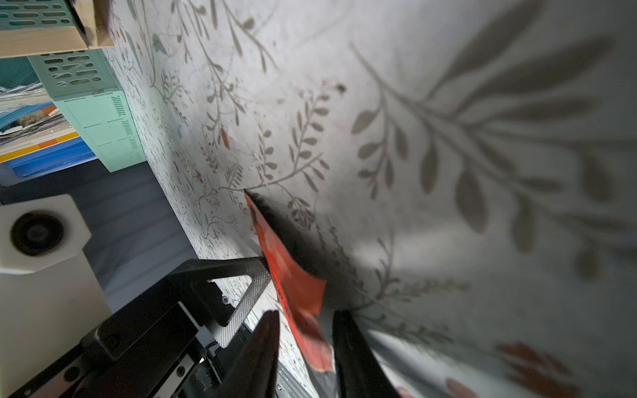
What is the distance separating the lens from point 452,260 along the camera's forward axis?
0.047m

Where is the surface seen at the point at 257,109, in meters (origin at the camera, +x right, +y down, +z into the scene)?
(-0.019, -0.029, 0.081)

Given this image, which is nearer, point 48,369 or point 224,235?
point 48,369

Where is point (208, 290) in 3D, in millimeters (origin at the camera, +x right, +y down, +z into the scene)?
(-79, 70, 176)

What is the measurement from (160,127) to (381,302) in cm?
28.7

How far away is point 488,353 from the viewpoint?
4.9 cm

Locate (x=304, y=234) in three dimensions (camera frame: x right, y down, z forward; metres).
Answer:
(-0.002, 0.016, 0.094)

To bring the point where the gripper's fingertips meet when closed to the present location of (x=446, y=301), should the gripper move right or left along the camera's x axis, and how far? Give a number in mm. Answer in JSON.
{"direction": "right", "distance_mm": 32}

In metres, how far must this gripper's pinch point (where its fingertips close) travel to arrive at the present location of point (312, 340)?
0.018

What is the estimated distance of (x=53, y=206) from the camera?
12.5 cm

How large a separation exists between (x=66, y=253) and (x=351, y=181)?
160mm

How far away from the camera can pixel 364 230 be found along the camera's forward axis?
64 mm

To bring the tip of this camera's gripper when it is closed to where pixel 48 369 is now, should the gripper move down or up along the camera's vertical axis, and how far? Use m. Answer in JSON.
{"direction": "down", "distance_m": 0.032}

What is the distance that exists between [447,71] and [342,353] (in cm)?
8.3

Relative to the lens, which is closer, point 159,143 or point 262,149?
point 262,149

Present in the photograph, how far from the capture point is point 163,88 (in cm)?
17.2

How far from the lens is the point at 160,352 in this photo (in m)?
0.148

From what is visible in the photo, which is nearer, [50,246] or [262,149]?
[262,149]

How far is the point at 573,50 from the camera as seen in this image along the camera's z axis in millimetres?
25

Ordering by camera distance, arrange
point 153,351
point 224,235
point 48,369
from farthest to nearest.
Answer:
point 224,235, point 153,351, point 48,369

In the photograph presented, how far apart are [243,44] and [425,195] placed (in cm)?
6.8

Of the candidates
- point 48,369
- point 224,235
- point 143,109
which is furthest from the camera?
point 143,109

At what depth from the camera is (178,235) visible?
2.285 ft

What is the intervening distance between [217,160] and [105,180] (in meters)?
0.699

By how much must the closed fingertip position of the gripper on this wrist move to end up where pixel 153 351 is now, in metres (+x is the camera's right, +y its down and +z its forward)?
(-0.102, 0.044, 0.050)

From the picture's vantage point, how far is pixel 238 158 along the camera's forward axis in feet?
0.371

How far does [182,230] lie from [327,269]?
0.734 metres
